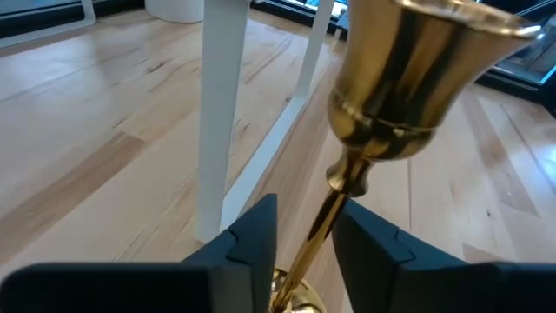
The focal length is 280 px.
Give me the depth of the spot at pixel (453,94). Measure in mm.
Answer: The camera is separated from the spot at pixel (453,94) by 56 millimeters.
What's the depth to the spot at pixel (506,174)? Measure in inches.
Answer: From the lens, the spot at pixel (506,174) is about 13 inches away.
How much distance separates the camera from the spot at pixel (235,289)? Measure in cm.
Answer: The z-distance from the camera to the spot at pixel (235,289) is 5 centimeters.
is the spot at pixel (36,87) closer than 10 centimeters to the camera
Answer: no
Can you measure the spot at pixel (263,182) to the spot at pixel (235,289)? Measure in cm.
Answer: The direct distance between the spot at pixel (263,182) and the spot at pixel (235,289) works out to 19 centimeters.
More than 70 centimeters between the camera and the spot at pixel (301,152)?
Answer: no
